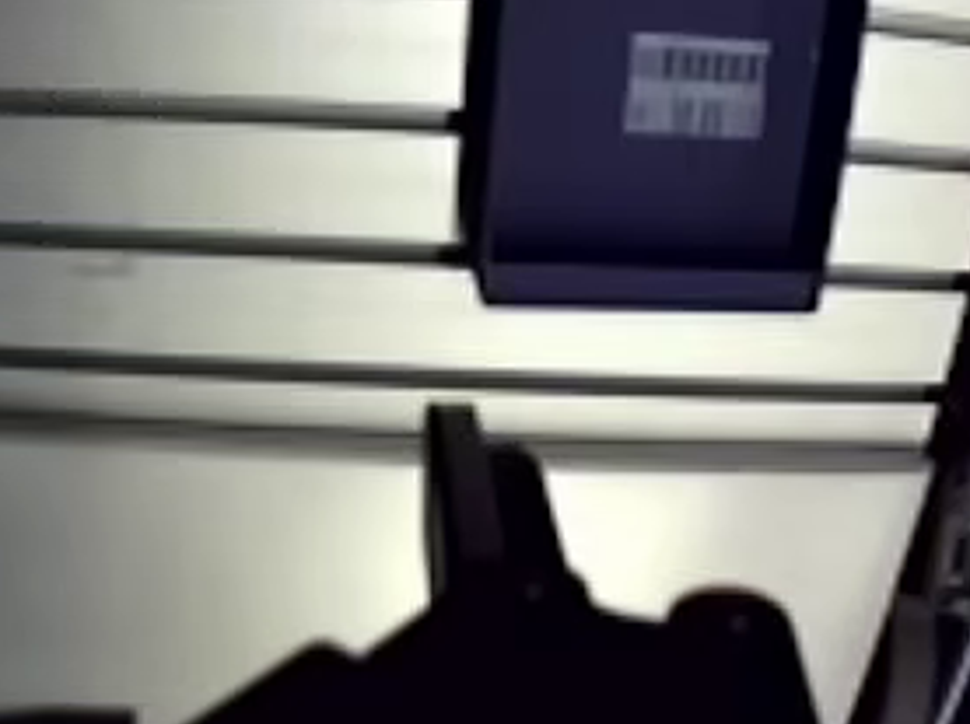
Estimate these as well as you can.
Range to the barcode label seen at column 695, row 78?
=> ~45.1 centimeters
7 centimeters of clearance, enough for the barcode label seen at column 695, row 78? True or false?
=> true
